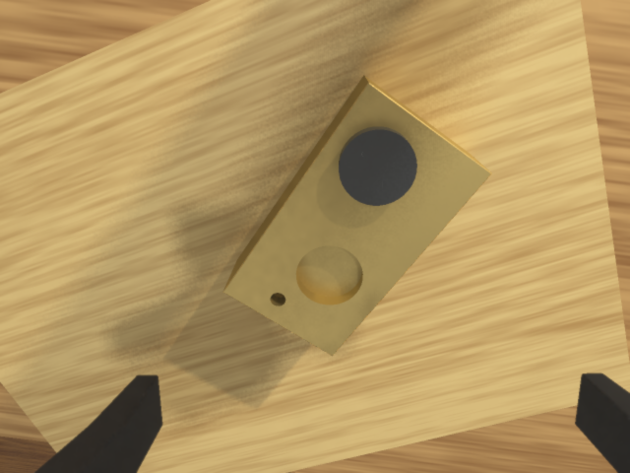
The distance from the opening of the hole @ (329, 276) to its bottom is 0.8 cm.
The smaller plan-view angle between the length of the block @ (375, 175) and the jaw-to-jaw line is 55°.
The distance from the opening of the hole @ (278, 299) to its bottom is 0.9 cm.
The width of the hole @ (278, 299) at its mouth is 0.9 cm.
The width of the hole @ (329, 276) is 3.6 cm.
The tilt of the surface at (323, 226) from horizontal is 0°.
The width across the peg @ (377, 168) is 3.6 cm.
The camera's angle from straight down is 24°.
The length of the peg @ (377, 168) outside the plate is 0.8 cm.
